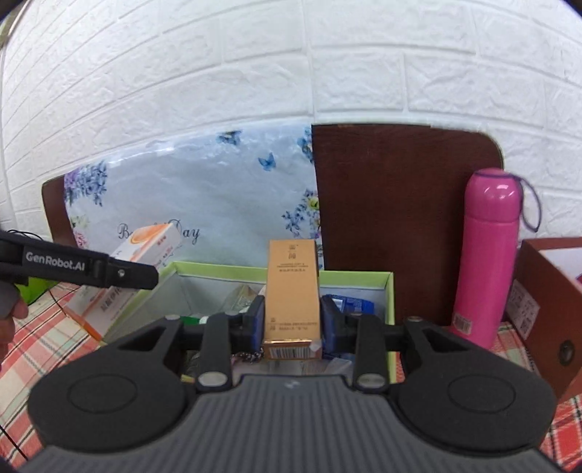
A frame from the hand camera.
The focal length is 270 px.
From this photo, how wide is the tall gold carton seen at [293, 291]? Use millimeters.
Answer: about 26 millimeters
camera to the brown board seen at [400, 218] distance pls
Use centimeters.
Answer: about 27.5 centimeters
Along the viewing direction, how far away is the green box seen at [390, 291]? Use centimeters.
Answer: about 24.0 centimeters
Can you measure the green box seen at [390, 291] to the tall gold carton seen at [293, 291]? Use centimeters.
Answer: about 14.3 centimeters
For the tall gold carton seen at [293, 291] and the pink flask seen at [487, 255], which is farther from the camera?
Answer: the pink flask
